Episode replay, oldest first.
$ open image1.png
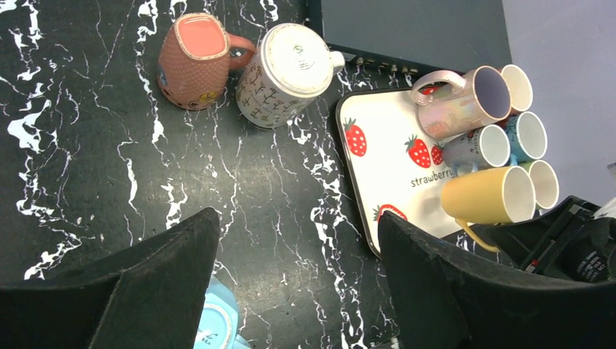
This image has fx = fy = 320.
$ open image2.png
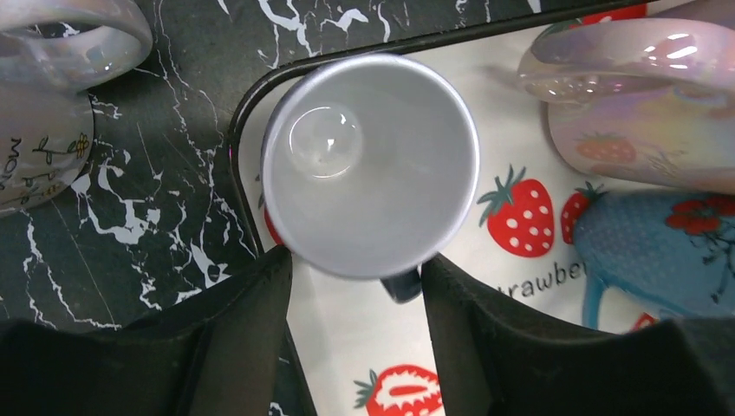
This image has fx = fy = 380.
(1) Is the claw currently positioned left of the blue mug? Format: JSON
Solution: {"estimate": true}
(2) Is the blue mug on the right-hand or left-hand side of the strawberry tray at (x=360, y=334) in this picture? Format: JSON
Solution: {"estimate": "right"}
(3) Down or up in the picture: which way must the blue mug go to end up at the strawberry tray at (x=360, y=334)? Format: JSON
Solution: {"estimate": "down"}
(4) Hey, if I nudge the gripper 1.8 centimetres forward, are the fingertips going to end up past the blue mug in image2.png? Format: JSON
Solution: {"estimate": false}
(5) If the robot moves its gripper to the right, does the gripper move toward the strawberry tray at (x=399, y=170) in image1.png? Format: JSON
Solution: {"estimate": true}
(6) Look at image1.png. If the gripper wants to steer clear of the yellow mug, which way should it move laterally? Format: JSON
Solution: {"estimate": "left"}
